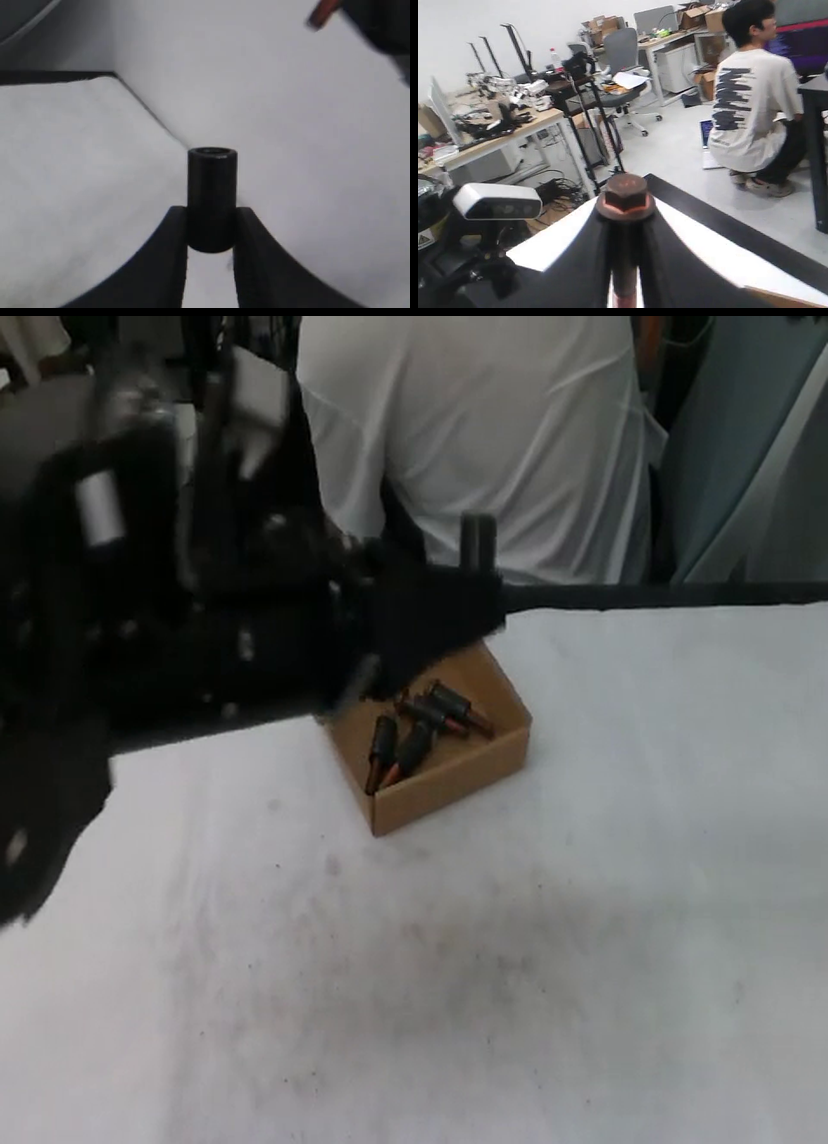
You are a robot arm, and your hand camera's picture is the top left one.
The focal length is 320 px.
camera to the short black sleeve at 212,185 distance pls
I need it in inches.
4.2 inches
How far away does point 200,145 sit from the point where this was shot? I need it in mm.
736 millimetres
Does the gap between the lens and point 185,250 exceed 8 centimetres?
Yes
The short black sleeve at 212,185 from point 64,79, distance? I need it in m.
0.608 metres
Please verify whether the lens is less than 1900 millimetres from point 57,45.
Yes
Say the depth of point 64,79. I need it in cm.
62.8 centimetres
